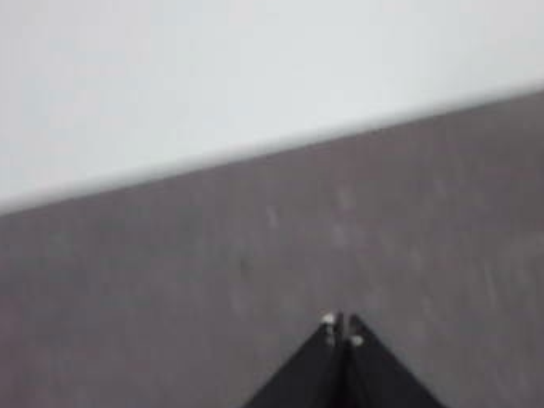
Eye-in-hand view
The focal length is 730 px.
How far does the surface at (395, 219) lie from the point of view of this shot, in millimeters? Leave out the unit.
580
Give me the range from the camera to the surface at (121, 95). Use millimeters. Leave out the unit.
789
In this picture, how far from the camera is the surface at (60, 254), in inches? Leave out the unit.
26.5
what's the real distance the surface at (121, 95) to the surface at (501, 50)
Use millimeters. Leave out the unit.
418
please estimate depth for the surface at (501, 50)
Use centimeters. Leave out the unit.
79.4
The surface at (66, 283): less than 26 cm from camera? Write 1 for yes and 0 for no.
0
